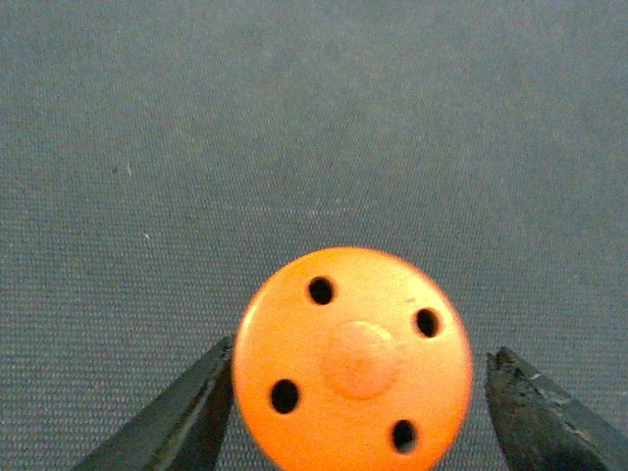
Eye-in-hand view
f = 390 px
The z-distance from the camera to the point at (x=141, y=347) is 14.0cm.
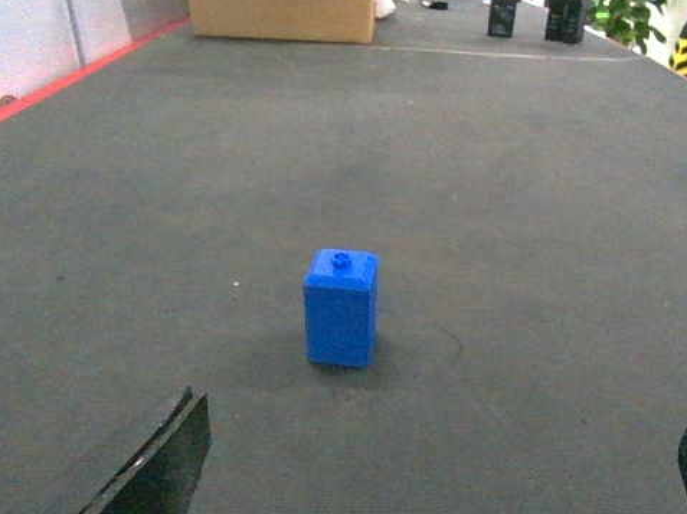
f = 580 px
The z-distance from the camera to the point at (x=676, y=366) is 40.7cm.
